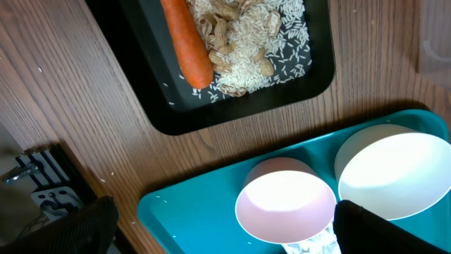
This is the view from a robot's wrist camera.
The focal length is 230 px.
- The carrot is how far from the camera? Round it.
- 8 inches.
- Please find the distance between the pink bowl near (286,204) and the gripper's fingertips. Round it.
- 10 inches.
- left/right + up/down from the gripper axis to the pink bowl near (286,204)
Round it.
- To center the pink bowl near (286,204) on the tool axis, the gripper moves 3 inches right and 7 inches down.
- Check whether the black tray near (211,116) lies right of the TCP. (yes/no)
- No.
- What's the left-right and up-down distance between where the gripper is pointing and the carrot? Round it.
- Left: 1 inch, then up: 2 inches.
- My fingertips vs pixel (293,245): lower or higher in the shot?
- In the shot, the fingertips appear higher than pixel (293,245).
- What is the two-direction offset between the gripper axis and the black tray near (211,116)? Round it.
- You'd move 1 inch to the left and 1 inch down.
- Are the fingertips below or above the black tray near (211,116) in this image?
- The fingertips appear below the black tray near (211,116) in the image.
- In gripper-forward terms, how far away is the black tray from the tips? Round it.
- 6 inches.
